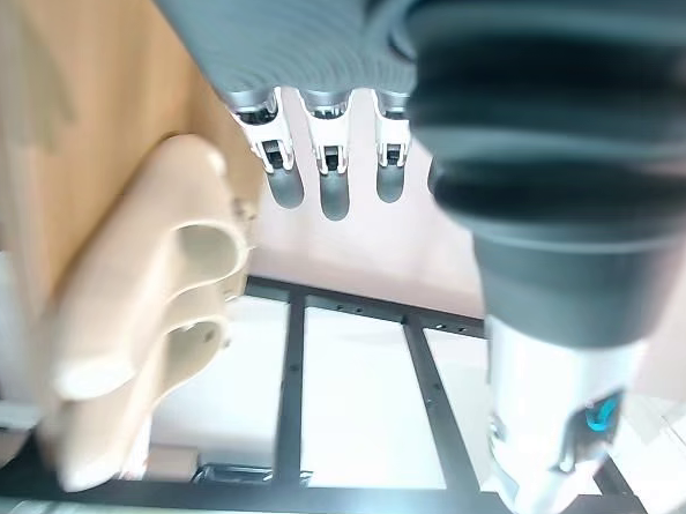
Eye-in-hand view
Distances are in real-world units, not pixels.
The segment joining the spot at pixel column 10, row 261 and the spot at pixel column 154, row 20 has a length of 14.6 cm.
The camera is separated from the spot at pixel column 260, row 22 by 5.9 cm.
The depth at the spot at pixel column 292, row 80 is 7.4 cm.
